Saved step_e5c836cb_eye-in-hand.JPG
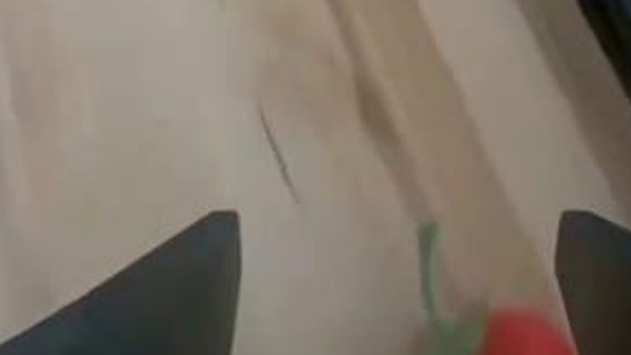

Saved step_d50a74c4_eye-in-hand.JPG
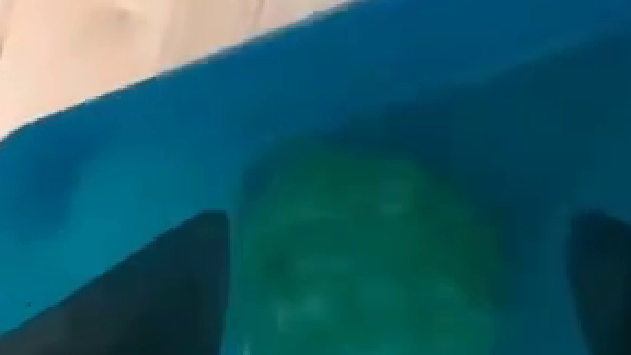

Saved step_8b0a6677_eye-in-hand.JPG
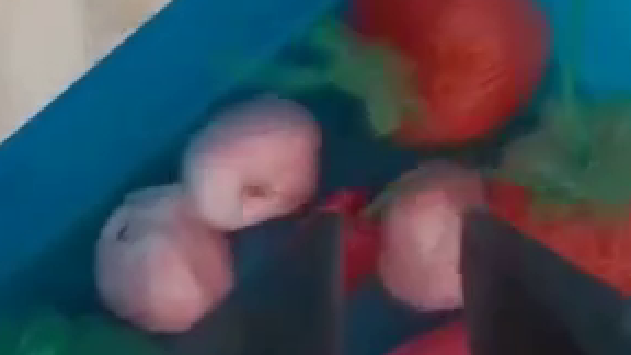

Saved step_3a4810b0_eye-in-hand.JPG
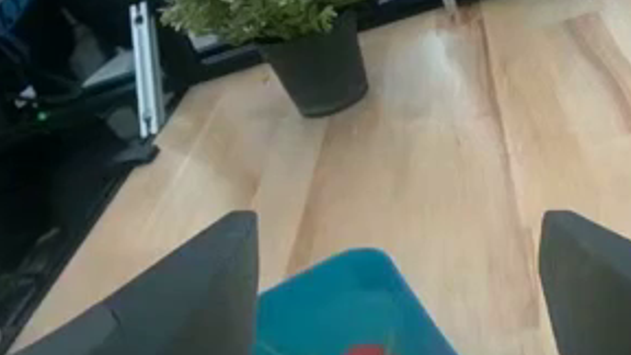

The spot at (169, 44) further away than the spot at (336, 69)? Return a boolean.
True
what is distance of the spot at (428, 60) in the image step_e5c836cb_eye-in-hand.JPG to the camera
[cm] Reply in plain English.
Close to 18.9 cm.
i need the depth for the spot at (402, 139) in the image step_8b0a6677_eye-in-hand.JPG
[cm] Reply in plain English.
Looks like 13.5 cm.
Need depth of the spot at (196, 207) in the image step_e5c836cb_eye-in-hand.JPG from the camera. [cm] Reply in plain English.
Around 18.0 cm.
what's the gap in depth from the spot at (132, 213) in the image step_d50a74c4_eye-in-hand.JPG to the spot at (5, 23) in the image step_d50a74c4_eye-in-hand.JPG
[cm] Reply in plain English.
Approximately 3.3 cm.
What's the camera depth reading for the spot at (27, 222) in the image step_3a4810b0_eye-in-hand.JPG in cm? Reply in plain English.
The spot at (27, 222) in the image step_3a4810b0_eye-in-hand.JPG sits about 66.0 cm away.
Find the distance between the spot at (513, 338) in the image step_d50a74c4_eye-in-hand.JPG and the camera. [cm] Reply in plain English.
14.7 cm, roughly.
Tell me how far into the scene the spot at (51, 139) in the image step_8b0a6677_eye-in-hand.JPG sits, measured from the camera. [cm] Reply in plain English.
Around 15.7 cm.
